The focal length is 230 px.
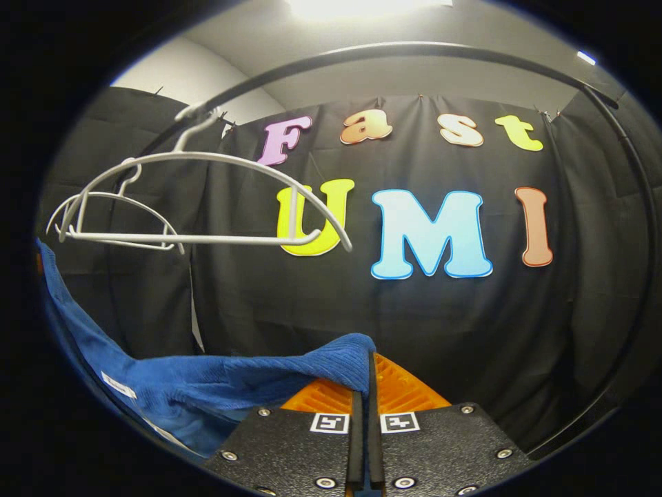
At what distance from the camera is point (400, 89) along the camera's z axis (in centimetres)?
171.1

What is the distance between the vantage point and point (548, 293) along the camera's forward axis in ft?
1.363

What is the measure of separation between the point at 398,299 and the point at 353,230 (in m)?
0.273

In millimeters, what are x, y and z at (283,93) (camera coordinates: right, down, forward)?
(-649, -2033, 1938)

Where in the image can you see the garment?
(212, 386)

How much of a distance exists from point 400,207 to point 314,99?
7.823ft

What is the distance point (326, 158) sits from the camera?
2.624ft

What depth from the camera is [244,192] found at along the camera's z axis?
892 mm

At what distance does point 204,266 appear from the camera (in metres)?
0.841

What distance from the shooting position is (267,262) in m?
0.753

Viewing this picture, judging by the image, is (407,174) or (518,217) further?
(407,174)

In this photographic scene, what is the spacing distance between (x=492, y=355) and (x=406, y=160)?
2.572 ft

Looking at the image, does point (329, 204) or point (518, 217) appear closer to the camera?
point (518, 217)

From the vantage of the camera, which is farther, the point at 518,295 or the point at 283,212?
the point at 283,212

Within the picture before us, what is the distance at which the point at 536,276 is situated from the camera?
0.439 metres

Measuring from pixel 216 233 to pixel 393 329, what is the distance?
0.799 m

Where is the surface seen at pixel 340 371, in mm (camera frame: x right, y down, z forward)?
(2, 74, 102)

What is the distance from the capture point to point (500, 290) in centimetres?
47.3
